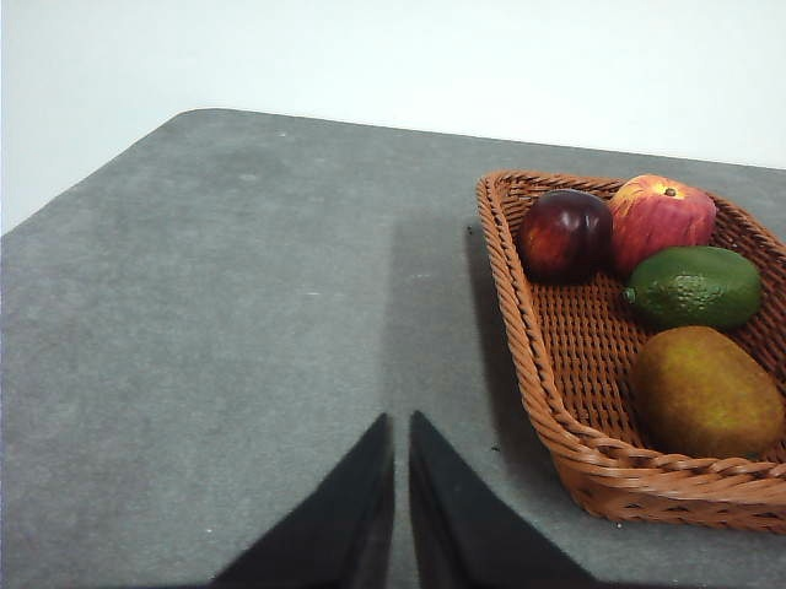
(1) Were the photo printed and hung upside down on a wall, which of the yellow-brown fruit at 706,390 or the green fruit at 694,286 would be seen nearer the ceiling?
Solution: The yellow-brown fruit
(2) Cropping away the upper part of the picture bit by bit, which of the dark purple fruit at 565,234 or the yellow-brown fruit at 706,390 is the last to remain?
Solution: The yellow-brown fruit
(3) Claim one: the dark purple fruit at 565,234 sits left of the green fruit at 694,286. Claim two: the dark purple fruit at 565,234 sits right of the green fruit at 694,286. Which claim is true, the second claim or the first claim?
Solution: The first claim
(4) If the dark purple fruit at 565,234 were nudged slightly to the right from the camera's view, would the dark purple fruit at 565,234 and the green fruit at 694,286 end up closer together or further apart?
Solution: Closer together
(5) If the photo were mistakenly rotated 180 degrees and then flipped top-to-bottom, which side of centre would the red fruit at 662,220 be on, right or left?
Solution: Left
